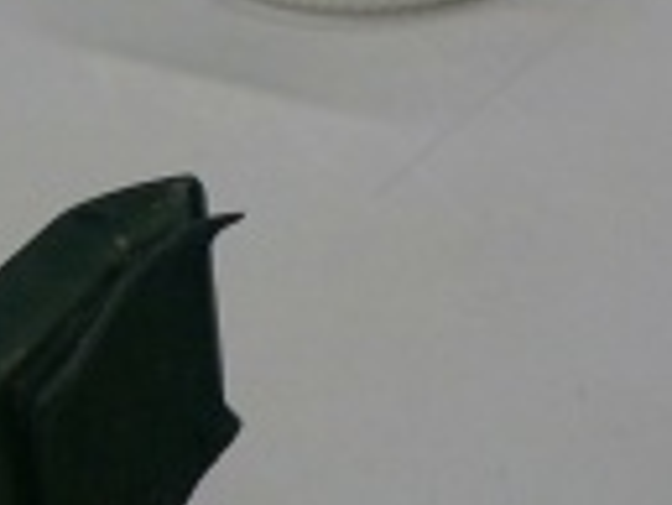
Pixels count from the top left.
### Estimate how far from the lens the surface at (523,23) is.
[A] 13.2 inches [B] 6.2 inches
[A]

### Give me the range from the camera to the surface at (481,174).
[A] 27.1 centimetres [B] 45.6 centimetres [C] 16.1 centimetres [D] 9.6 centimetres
[A]

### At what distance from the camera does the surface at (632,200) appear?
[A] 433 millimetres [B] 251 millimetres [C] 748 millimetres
[B]

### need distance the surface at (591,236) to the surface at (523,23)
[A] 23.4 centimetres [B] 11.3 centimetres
[B]

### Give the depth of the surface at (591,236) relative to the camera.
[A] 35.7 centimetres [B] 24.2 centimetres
[B]

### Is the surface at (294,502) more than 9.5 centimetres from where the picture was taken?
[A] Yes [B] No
[A]

